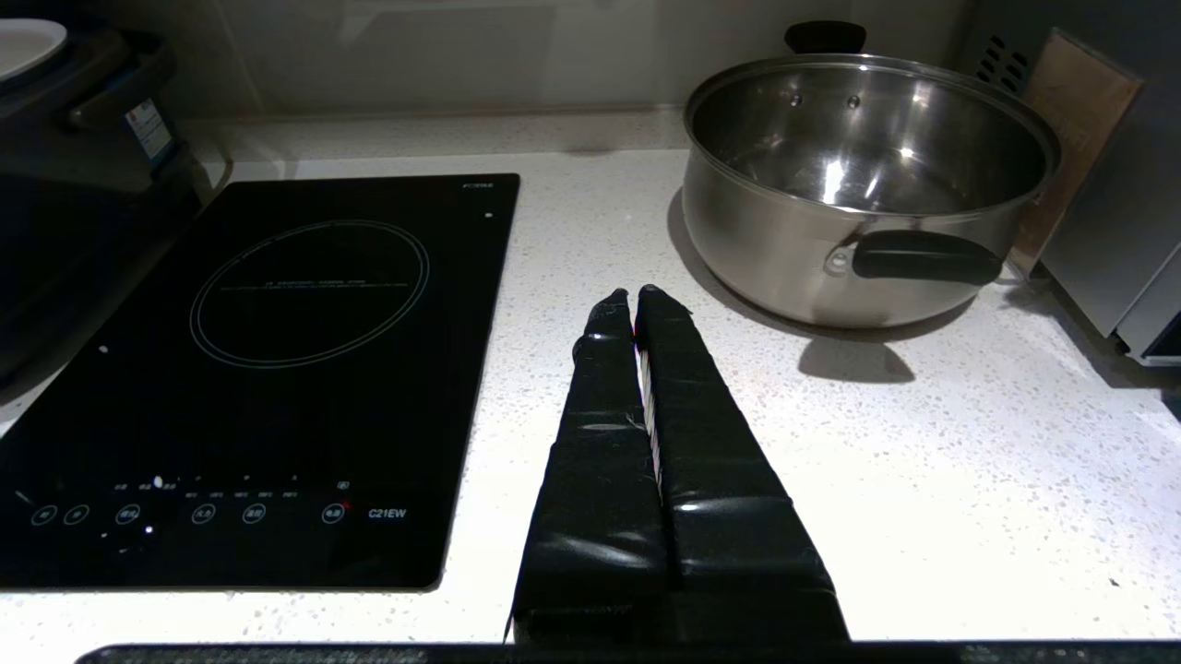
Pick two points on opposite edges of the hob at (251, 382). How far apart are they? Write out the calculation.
Physical size ≈ 28.3 cm
Opposite edges: (53, 382), (480, 382)
Size in the image = 480 − 53 = 427 px
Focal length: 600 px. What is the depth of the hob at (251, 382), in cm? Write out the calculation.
Depth = focal length × physical size / size in the image = 600 × 28.3 / 427 = 39.8 cm
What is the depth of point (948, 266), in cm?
25.3
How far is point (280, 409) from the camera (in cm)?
36.0
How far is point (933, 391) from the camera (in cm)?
34.1
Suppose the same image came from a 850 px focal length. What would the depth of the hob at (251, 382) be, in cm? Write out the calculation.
Depth = focal length × physical size / size in the image = 850 × 28.3 / 427 = 56.3 cm
